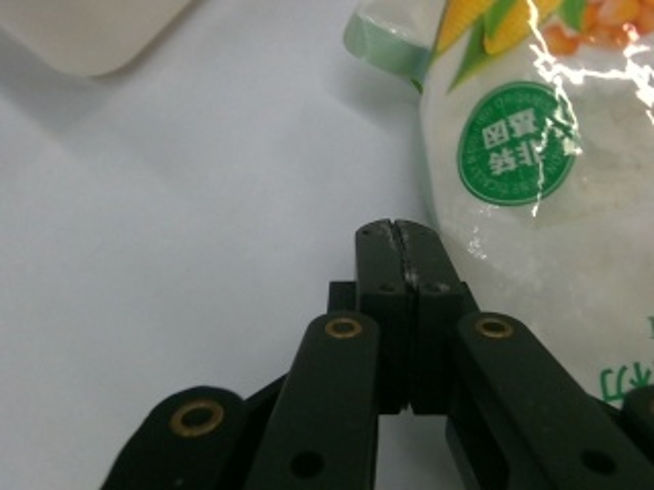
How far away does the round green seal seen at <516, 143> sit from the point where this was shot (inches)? 4.4 inches
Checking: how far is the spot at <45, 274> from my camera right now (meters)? 0.153 meters
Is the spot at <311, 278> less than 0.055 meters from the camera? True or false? false
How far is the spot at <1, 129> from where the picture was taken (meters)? 0.184 meters
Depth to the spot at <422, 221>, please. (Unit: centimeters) 12.7 centimeters
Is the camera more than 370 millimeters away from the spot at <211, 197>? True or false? false
